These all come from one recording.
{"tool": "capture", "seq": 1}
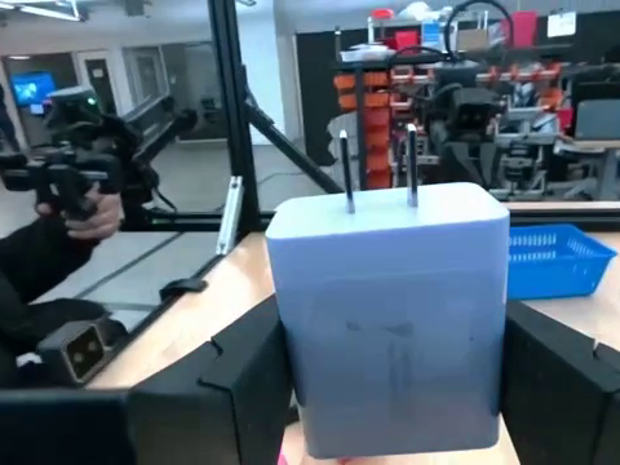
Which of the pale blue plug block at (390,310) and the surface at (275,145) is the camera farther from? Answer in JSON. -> {"result": "surface at (275,145)"}
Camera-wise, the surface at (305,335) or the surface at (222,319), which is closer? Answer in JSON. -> {"result": "surface at (305,335)"}
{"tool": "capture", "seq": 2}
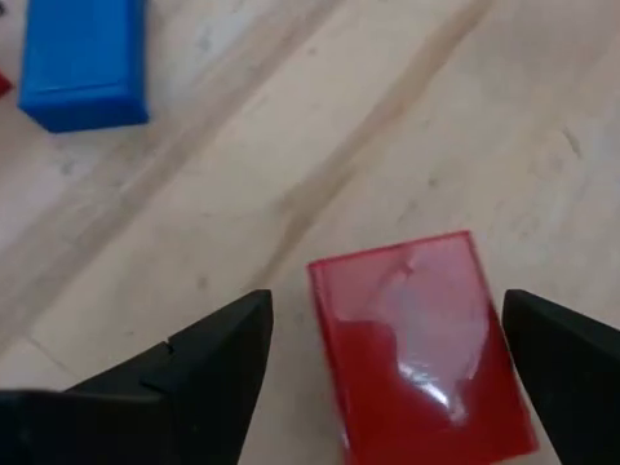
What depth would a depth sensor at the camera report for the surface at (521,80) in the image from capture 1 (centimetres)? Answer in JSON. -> {"result_cm": 213.4}
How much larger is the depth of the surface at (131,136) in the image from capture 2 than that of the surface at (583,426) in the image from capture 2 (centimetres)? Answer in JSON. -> {"result_cm": 8.5}
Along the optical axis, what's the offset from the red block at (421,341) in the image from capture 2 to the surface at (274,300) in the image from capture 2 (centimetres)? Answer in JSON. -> {"result_cm": 3.3}
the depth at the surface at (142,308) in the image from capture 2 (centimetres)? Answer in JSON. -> {"result_cm": 13.4}
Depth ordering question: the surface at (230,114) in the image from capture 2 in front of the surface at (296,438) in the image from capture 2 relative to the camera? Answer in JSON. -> {"result": false}
